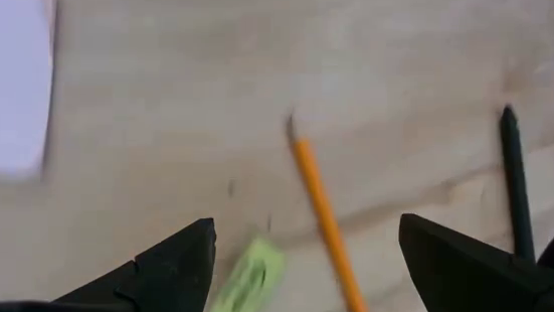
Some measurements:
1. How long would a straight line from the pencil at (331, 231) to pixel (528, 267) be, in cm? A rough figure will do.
That's roughly 11 cm.
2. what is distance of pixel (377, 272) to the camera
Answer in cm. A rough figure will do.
19 cm, roughly.
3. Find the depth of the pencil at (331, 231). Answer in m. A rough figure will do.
It's 0.17 m away.
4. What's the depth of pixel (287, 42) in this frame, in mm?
Roughly 172 mm.
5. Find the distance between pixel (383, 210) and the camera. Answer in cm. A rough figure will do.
About 19 cm.
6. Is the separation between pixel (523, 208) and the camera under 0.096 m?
no
